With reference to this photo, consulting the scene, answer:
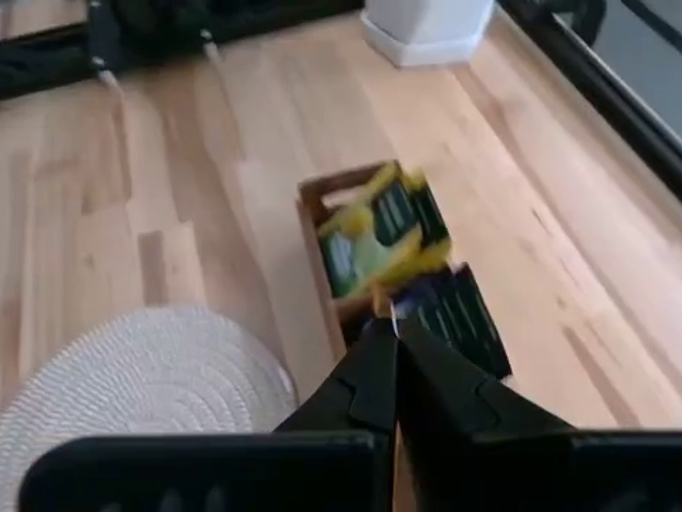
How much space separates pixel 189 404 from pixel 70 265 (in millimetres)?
159

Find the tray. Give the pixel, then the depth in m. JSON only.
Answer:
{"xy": [311, 243], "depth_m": 0.302}

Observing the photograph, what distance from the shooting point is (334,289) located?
289 mm

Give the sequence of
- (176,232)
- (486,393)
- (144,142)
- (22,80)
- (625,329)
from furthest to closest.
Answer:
(22,80) → (144,142) → (176,232) → (625,329) → (486,393)

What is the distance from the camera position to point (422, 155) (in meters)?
0.39

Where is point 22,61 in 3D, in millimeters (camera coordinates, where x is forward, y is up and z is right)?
(461, 192, -316)

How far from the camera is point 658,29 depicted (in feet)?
5.77

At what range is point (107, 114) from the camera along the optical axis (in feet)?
1.47

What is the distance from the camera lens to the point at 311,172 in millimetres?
391

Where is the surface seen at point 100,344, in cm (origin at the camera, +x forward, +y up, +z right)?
(32.0, -6.1, -16.6)

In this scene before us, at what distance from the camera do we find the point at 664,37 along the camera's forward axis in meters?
1.73

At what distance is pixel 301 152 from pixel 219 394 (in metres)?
0.21

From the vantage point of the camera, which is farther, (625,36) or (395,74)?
(625,36)

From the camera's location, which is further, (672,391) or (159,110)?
(159,110)

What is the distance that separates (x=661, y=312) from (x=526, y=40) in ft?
0.99

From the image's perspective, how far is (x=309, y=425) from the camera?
0.193ft

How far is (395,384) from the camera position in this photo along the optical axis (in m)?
0.07

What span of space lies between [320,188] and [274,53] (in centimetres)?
24.6
